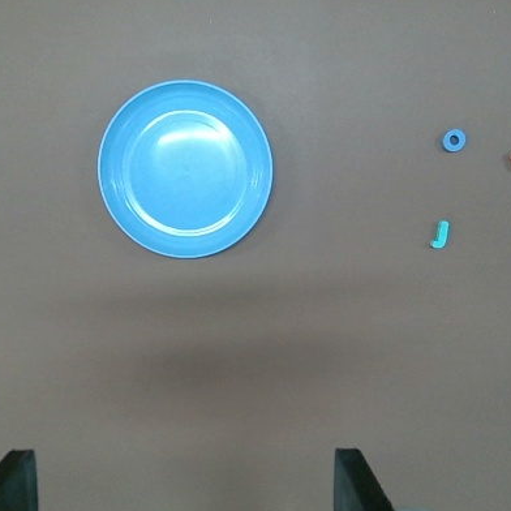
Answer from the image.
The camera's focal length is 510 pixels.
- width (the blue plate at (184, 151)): 19.6cm
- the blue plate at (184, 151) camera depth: 58.2cm
